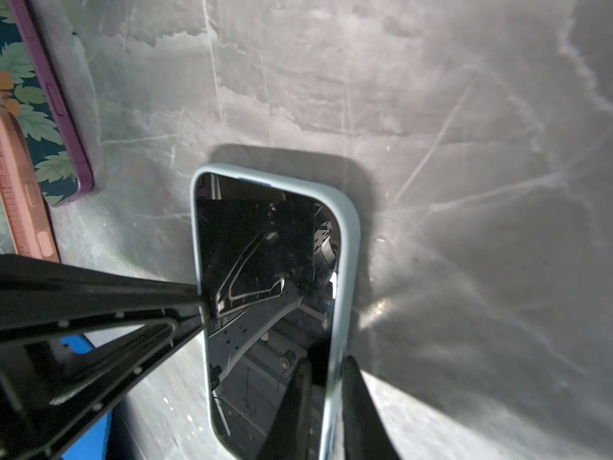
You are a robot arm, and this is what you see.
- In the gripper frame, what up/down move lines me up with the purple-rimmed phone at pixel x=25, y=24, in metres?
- Move the gripper 0.115 m up.
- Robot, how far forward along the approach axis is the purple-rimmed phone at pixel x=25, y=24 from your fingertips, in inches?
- About 4.7 in, forward only.
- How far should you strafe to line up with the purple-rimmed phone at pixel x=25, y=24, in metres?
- Maybe 0.169 m to the left.
